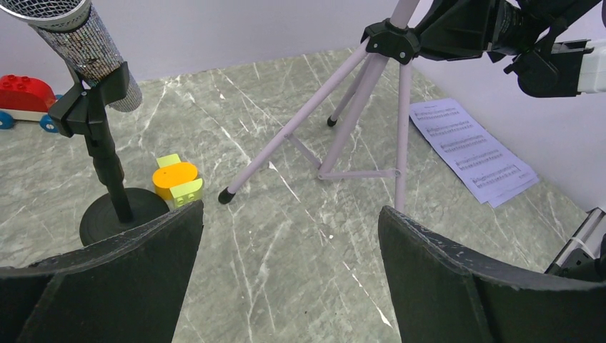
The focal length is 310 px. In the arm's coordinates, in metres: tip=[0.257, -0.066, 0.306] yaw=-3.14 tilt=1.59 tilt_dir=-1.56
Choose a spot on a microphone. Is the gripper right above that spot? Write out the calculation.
Microphone: at (66, 21)
Going straight down, the gripper lands: below the image
Error right in the image ≈ -0.146 m
Error up in the image ≈ 0.105 m
Image right, in the arm's axes = (cos(yaw), sin(yaw)) = (cos(-3.14), sin(-3.14)) = (-1.000, -0.002)
Image up, in the arm's axes = (-sin(yaw), cos(yaw)) = (0.002, -1.000)
Move = error right × image right + error up × image up = -0.146 × (-1.000, -0.002) + 0.105 × (0.002, -1.000) = (0.146, -0.105) m
New position = tip + move = (0.257, -0.066) + (0.146, -0.105) = (0.403, -0.171) m
Length of the move = √(0.146² + (-0.105)²) = 0.180 m
Lined up (within 0.02 m)? 0.180 ≥ 0.02, so no
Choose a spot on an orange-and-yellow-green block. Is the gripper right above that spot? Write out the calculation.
Orange-and-yellow-green block: at (177, 182)
Going straight down, the gripper lands: below the image
Error right in the image ≈ -0.122 m
Error up in the image ≈ 0.193 m
Image right, in the arm's axes = (cos(yaw), sin(yaw)) = (cos(-3.14), sin(-3.14)) = (-1.000, -0.002)
Image up, in the arm's axes = (-sin(yaw), cos(yaw)) = (0.002, -1.000)
Move = error right × image right + error up × image up = -0.122 × (-1.000, -0.002) + 0.193 × (0.002, -1.000) = (0.122, -0.193) m
New position = tip + move = (0.257, -0.066) + (0.122, -0.193) = (0.379, -0.259) m
Length of the move = √(0.122² + (-0.193)²) = 0.228 m
Lined up (within 0.02 m)? 0.228 ≥ 0.02, so no
